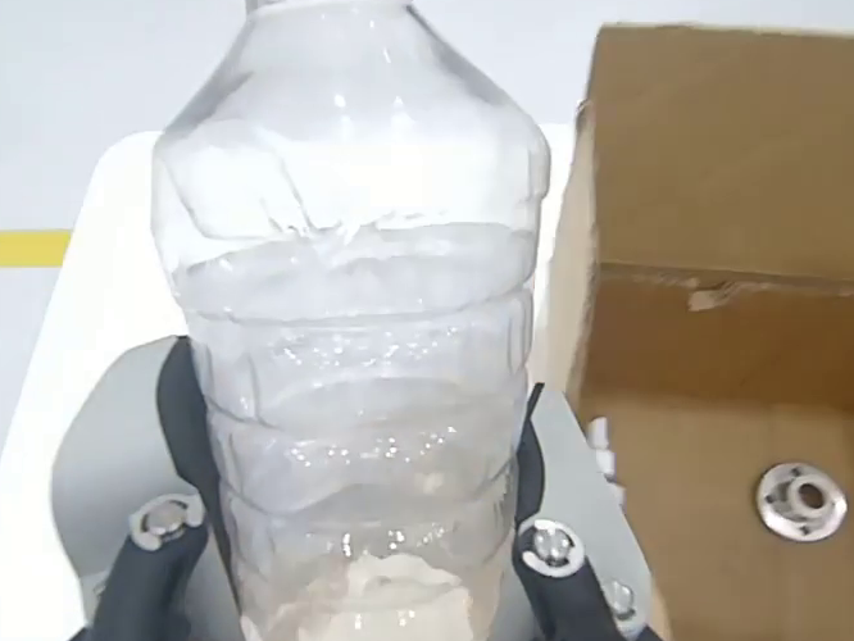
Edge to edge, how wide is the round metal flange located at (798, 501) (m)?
0.060
